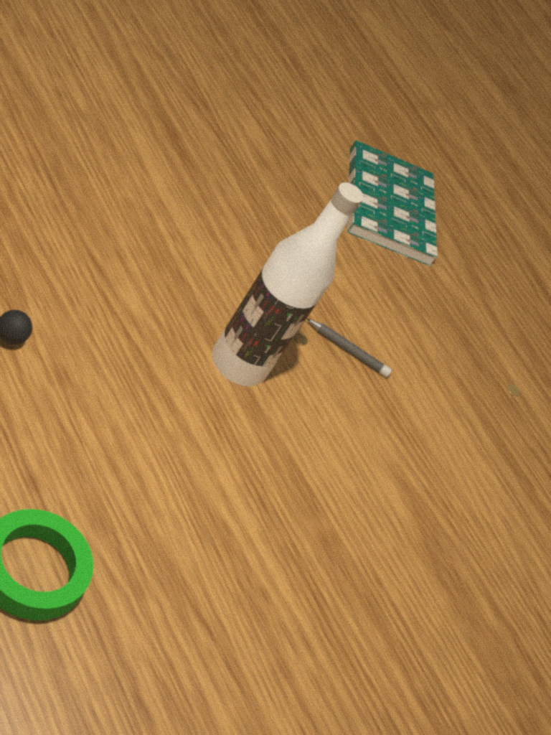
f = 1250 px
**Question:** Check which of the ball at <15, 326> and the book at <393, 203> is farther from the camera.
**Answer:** book

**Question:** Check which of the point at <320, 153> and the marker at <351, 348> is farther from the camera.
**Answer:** point at <320, 153>

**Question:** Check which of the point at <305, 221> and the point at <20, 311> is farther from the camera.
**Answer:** point at <305, 221>

